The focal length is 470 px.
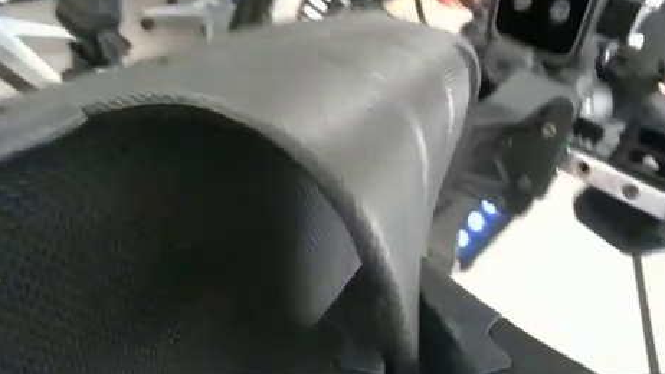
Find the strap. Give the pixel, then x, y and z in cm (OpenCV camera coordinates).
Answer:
[386,317], at (0.9, 2.1, 7.3)

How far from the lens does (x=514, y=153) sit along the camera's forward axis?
18.4cm

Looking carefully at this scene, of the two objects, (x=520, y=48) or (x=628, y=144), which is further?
(x=520, y=48)

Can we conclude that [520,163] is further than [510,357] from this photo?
Yes

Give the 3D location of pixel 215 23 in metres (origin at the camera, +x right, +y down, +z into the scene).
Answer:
(-0.655, -0.918, 2.698)

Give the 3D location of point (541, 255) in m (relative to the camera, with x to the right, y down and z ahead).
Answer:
(1.190, 0.388, 2.579)

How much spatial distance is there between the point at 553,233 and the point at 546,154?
9.582ft

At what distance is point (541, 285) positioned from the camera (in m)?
2.38

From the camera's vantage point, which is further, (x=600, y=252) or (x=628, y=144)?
(x=600, y=252)

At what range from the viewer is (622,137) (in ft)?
0.60

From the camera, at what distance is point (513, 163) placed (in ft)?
0.61

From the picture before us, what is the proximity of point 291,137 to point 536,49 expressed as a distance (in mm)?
172

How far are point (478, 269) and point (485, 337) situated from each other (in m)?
2.34

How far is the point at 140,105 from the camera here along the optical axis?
77 millimetres

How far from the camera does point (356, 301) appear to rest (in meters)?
0.08

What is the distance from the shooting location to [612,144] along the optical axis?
183 millimetres

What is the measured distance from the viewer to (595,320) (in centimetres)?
232.4

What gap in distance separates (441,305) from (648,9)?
0.602 feet
